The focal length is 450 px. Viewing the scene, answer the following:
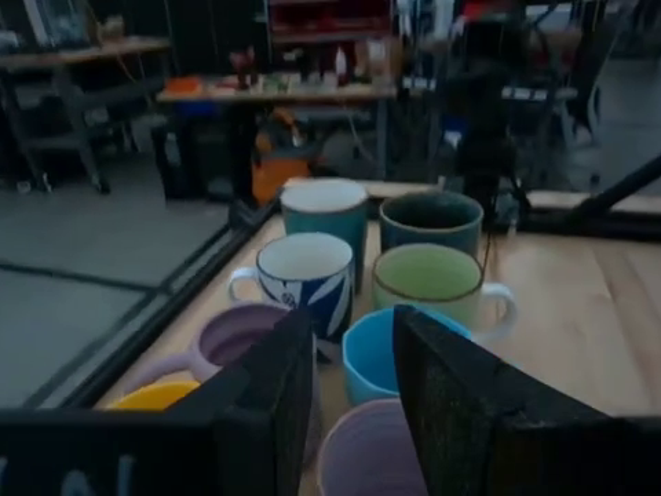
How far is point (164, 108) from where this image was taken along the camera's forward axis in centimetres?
354.5

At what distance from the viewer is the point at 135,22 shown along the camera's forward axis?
398.6cm

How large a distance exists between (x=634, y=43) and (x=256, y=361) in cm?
609.0

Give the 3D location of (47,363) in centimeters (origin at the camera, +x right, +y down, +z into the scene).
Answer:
(-116.7, 47.4, 179.1)

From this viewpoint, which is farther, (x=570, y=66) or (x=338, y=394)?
(x=570, y=66)

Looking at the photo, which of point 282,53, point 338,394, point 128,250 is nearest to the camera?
point 338,394

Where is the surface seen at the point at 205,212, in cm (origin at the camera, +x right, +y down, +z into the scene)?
(-86.1, -24.2, 305.9)

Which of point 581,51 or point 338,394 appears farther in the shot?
point 581,51

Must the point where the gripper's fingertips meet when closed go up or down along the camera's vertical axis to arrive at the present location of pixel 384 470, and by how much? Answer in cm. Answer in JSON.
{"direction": "down", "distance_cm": 10.8}

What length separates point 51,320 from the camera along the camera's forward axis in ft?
6.74

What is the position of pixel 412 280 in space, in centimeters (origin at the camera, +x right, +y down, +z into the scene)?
(7.0, 2.8, 38.4)

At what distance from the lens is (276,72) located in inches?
138.11

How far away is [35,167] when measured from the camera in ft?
11.59

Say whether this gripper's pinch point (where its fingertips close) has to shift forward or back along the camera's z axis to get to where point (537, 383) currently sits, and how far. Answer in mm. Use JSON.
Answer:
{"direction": "back", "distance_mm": 41}

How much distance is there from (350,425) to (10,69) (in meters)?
4.15

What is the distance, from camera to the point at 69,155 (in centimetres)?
376.1

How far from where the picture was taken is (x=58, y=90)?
3.27m

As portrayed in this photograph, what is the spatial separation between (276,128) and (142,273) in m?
1.20

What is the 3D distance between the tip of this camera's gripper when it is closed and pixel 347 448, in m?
0.16

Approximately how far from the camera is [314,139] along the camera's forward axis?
3111 millimetres

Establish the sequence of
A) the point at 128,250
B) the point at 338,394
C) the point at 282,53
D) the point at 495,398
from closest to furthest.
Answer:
the point at 495,398 < the point at 338,394 < the point at 128,250 < the point at 282,53

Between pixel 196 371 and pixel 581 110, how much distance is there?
11.203 feet

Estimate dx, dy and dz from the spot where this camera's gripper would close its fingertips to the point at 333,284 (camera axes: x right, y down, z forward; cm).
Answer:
(-0.5, 0.9, 25.2)

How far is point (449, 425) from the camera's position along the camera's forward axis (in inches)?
2.95

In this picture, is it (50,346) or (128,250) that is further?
(128,250)

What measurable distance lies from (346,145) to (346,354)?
3.51m

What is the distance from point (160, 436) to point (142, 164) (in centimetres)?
443.6
